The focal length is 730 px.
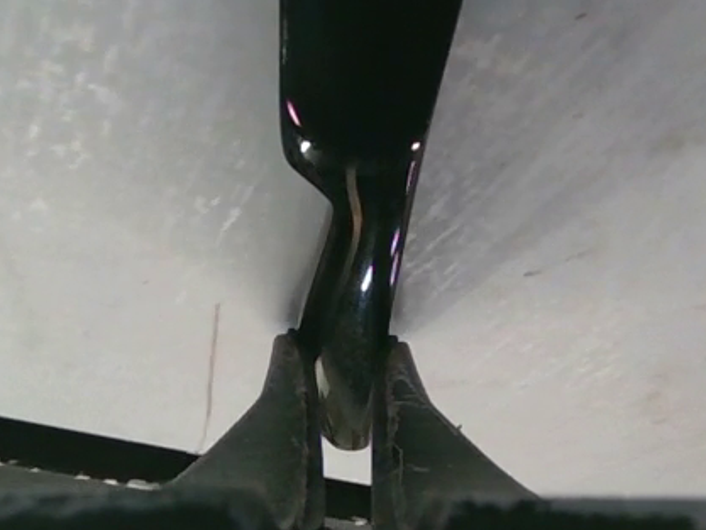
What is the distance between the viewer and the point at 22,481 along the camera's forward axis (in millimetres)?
212

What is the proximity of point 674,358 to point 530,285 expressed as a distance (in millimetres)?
50

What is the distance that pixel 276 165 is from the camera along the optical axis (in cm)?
11.3

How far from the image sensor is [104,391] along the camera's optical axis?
0.566ft

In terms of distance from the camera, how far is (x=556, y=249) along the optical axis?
0.132 m

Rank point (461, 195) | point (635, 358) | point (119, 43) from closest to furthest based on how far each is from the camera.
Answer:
point (119, 43)
point (461, 195)
point (635, 358)

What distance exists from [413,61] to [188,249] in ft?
0.183

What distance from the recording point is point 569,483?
0.767 ft

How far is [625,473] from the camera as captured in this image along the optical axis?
0.747ft

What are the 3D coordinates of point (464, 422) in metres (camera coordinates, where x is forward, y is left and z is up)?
(0.192, -0.030, -0.042)

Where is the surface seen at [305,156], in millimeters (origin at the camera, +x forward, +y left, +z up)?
(108, 7, 16)

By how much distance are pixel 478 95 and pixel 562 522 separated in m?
0.079

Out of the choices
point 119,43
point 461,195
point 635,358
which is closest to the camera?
point 119,43

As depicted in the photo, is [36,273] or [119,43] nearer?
[119,43]

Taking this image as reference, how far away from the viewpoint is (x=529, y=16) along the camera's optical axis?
9.3cm

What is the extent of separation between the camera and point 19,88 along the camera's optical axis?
10.0cm

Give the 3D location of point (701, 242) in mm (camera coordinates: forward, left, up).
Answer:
(132, -64, 4)

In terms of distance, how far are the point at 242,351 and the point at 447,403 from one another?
2.20 inches

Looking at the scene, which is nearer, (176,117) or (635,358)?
(176,117)

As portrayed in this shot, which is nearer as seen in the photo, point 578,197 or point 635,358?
point 578,197

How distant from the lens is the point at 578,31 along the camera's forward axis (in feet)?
0.311

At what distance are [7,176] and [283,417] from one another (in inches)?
2.29

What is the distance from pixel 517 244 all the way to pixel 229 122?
0.056 meters
